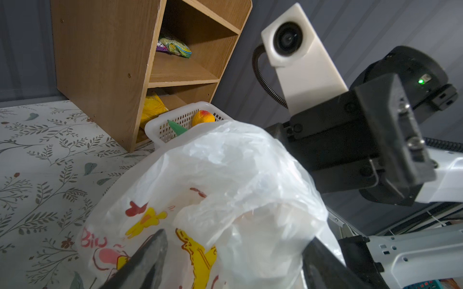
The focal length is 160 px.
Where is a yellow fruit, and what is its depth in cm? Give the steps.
Pixel: (203, 116)
Endpoints: (192, 119), (212, 114)
Size in pixels = sqrt((212 - 192)^2 + (119 - 114)^2) = 21 px
Actual size ≈ 5.7 cm
Distance from the camera = focal length * actual size / size in pixels = 160 * 5.7 / 21 = 43.4 cm
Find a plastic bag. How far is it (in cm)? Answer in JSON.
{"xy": [216, 160], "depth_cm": 9.1}
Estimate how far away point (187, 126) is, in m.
0.471
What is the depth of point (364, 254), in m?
0.298
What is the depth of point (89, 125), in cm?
38.9
